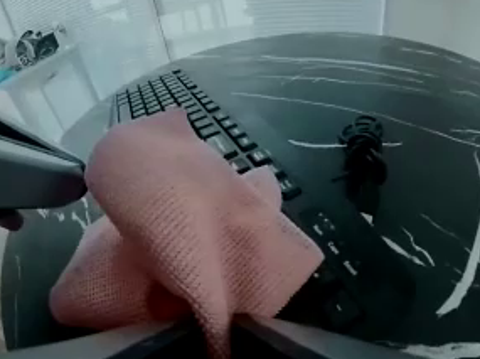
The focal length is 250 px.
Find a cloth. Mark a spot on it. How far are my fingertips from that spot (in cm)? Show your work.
Where the fingertips would meet: at (211, 308), depth ≈ 10.7 cm
Cloth: at (186, 218), depth ≈ 10.9 cm
Forward = object depth - fingertip depth = 10.9 - 10.7 = 0.2 cm
Right of the fingertips ≈ -1.1 cm
Down from the fingertips ≈ -4.0 cm
Total distance = sqrt(forward^2 + right^2 + down^2) = sqrt(0.2^2 + (-1.1)^2 + (-4.0)^2) = 4.2 cm
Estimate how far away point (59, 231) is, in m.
0.20
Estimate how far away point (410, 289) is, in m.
0.12
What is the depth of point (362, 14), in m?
0.92
